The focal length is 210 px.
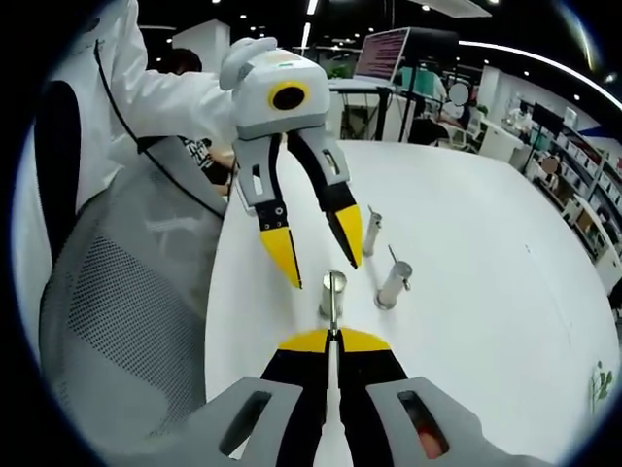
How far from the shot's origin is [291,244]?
0.475 ft

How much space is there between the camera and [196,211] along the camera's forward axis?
0.27 metres

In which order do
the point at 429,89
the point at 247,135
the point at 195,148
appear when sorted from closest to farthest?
the point at 247,135 → the point at 195,148 → the point at 429,89

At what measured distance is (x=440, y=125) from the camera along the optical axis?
70.95 inches

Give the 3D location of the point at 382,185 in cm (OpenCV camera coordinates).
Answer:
(11.7, -10.5, 39.2)

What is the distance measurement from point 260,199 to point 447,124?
8.250ft

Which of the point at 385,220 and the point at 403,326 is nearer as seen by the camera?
the point at 403,326

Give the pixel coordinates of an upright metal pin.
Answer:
(332,290)

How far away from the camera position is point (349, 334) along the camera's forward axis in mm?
103

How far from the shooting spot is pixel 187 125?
0.19m

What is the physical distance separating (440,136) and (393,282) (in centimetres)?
243.7

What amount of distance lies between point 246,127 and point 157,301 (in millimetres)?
210

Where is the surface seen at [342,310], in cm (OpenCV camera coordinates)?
(2.0, 7.8, 21.2)

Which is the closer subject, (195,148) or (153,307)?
(153,307)

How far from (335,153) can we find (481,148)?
3620mm

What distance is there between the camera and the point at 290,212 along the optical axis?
0.32m

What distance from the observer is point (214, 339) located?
0.18m

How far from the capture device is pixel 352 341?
0.09 meters
